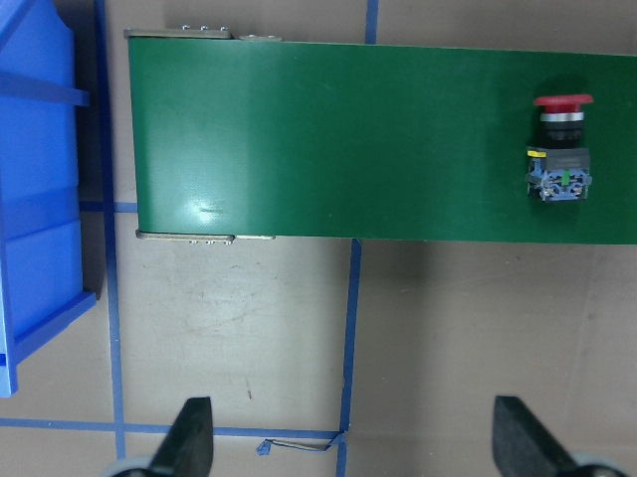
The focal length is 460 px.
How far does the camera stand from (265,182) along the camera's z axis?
37.1cm

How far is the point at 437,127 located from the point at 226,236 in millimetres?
190

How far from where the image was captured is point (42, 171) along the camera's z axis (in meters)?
0.368

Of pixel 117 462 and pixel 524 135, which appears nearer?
pixel 524 135

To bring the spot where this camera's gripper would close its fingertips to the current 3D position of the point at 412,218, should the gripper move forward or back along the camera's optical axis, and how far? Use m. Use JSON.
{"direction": "forward", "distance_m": 0.217}

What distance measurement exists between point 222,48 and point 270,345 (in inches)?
11.19

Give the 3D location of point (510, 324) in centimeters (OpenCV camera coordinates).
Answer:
(19.4, 8.6, 47.3)

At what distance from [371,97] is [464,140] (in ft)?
0.265

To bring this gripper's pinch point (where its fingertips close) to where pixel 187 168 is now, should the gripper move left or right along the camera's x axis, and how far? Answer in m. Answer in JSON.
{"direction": "left", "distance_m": 0.119}

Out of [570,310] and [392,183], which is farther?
[570,310]

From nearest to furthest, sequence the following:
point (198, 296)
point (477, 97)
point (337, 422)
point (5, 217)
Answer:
point (5, 217)
point (477, 97)
point (198, 296)
point (337, 422)

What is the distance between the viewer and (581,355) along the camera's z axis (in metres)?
0.481

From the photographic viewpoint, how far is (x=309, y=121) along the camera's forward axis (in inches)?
14.23

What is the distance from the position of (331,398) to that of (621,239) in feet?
1.018

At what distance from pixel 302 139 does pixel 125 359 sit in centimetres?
29.7

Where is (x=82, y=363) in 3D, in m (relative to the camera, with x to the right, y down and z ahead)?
(-0.247, 0.127, 0.477)

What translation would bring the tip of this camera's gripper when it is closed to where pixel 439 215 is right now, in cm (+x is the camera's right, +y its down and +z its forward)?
(8.4, -7.8, 21.7)

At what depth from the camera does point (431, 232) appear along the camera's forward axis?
1.245ft

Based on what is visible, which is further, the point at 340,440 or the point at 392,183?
the point at 340,440

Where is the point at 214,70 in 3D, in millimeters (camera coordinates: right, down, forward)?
(-81, -130, 352)

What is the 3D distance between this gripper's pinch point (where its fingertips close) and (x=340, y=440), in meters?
0.374

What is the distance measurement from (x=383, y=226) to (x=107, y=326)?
11.78 inches

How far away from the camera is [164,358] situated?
0.477 metres

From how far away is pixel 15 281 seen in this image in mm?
342

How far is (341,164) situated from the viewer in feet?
1.209

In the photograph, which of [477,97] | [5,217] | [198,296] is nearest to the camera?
[5,217]

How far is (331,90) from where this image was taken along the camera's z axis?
0.356m
